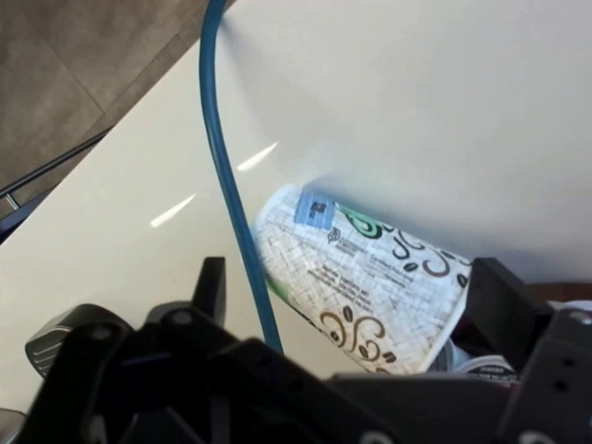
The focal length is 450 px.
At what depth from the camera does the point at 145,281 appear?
43.1 cm

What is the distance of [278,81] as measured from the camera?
0.260 metres

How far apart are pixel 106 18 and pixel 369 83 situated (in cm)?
142.1

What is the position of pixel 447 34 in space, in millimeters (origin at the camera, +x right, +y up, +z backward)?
(69, 87, -215)

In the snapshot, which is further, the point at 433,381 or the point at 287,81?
the point at 287,81

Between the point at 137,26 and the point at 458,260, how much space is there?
1.394 metres

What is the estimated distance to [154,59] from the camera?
1394 mm

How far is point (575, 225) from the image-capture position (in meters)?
0.241

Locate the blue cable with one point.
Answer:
(226, 179)

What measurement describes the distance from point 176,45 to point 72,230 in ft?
3.474

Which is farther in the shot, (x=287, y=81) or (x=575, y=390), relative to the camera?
(x=287, y=81)

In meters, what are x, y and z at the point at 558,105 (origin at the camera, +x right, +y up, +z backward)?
(0.118, 0.053, -0.215)

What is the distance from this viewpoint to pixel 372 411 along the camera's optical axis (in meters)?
0.086

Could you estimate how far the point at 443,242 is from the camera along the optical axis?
275mm

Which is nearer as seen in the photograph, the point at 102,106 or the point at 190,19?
the point at 190,19

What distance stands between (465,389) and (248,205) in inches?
9.35

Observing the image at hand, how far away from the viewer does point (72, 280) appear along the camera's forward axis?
48.9cm

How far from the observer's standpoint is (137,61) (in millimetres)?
1426
